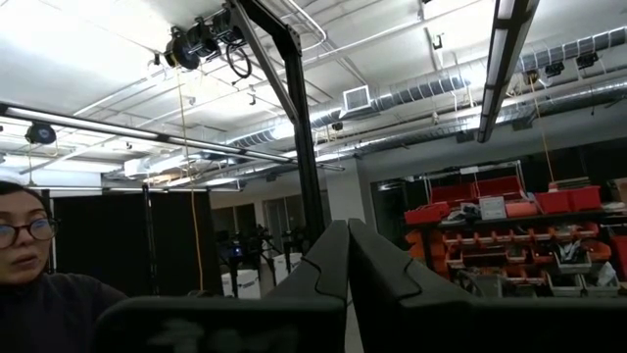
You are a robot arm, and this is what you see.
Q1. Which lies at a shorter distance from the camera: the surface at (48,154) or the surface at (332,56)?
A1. surface at (332,56)

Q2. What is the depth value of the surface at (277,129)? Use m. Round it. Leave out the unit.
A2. 4.6

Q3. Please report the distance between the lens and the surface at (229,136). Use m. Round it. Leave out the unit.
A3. 4.8

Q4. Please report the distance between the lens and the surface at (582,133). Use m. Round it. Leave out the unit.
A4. 4.4

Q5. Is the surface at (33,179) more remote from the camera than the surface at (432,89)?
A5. Yes.

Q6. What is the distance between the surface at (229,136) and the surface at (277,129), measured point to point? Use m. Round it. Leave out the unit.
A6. 0.8

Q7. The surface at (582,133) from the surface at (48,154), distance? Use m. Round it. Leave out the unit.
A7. 7.4

